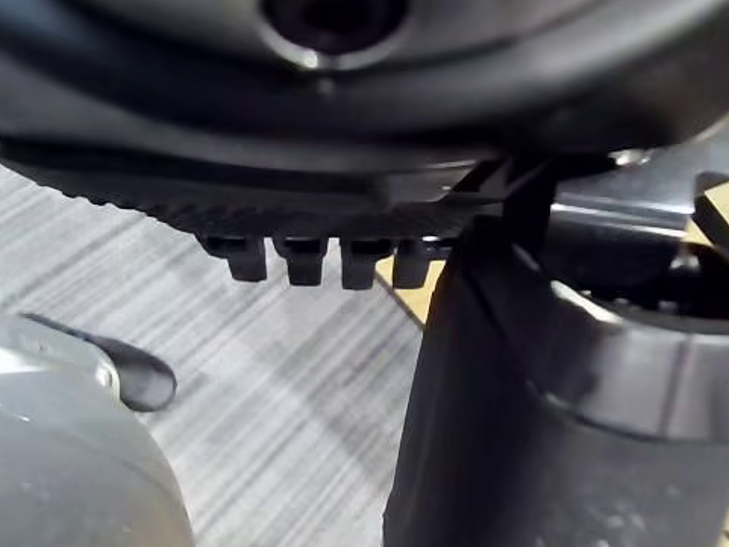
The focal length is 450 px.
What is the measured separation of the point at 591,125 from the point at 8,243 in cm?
63.5

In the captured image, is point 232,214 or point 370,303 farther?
point 370,303

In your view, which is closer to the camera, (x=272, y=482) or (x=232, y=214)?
(x=232, y=214)

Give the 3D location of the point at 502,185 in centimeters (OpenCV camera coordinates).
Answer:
(1.9, -1.2, 6.4)

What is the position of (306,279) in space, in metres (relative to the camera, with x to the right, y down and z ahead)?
(-0.016, 0.002, 0.124)

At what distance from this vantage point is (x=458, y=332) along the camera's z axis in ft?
0.212

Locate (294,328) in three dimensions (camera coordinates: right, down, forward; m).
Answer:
(-0.096, 0.076, 0.613)

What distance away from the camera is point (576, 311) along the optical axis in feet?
0.162

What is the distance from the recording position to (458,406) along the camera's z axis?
0.204 feet

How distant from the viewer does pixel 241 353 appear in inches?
22.77

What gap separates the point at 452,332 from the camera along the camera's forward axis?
2.60 inches

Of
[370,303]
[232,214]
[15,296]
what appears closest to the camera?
[232,214]

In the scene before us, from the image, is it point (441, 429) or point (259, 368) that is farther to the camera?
point (259, 368)

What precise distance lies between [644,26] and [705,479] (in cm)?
4.7

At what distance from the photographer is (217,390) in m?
0.557

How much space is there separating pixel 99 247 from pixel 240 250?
1.724 ft

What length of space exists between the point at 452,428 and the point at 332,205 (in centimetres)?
3.6

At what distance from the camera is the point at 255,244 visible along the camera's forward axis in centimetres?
10.8

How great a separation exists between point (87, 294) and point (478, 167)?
58.3cm

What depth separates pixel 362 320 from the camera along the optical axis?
65.4cm

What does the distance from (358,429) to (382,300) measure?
0.619ft

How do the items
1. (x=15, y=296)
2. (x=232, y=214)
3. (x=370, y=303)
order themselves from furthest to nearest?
(x=370, y=303) > (x=15, y=296) > (x=232, y=214)

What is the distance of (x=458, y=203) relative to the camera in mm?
70
